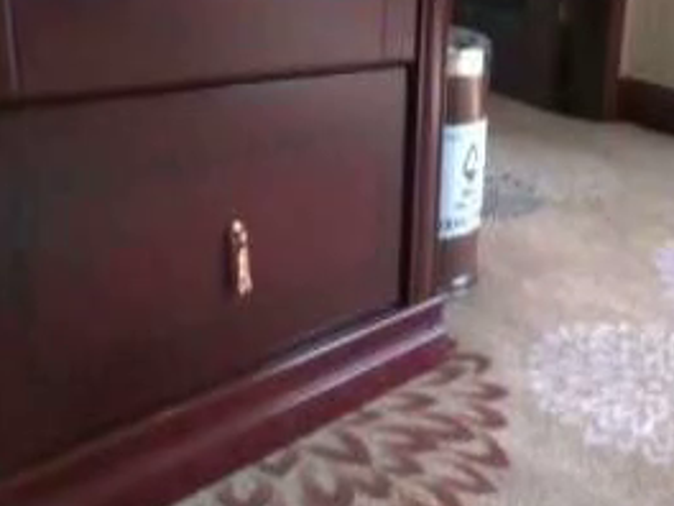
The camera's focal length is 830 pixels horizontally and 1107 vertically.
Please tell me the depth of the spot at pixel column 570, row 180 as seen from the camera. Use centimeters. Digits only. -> 174.2
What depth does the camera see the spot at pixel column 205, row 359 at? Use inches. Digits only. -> 31.4
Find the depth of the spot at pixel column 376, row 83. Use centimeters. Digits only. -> 88.1
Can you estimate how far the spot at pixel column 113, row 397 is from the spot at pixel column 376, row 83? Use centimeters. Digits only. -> 34.5
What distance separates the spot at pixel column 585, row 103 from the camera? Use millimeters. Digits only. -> 2278
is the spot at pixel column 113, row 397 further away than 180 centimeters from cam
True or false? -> false
